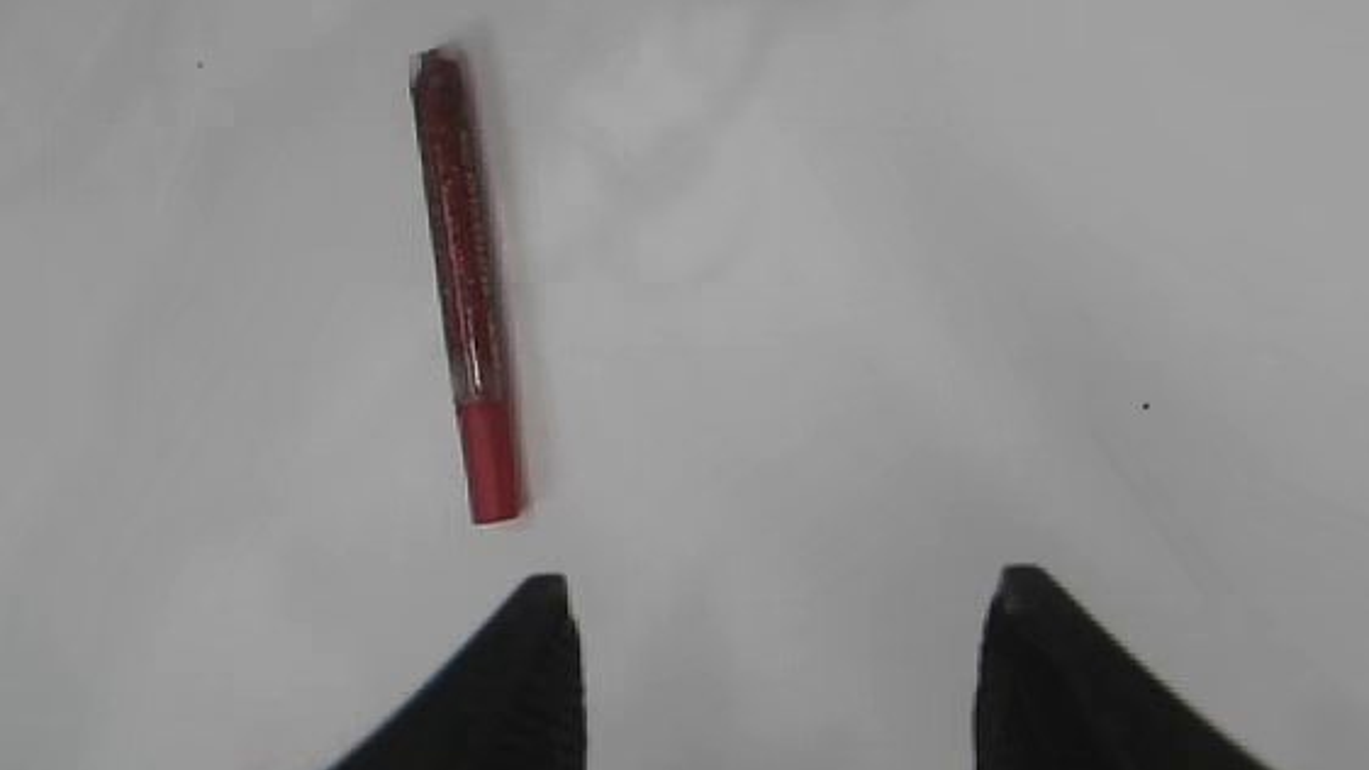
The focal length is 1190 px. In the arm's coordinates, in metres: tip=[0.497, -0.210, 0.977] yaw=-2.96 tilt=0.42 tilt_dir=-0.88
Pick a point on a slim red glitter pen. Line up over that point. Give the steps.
Slim red glitter pen: pixel (442, 88)
Going straight down, the gripper lands at: (919, 407)
Gap right in the picture ≈ -0.128 m
Gap up in the picture ≈ 0.083 m
Picture right, in the arm's axes = (cos(yaw), sin(yaw)) = (cos(-2.96), sin(-2.96)) = (-0.984, -0.181)
Picture up, in the arm's axes = (-sin(yaw), cos(yaw)) = (0.181, -0.984)
Move = gap right × picture right + gap up × picture up = -0.128 × (-0.984, -0.181) + 0.083 × (0.181, -0.984) = (0.141, -0.059) m
Goal = tip + move = (0.497, -0.210) + (0.141, -0.059) = (0.638, -0.269) m
Length of the move = √(0.141² + (-0.059)²) = 0.153 m
Lined up before moving (within 0.02 m)? 0.153 ≥ 0.02, so no
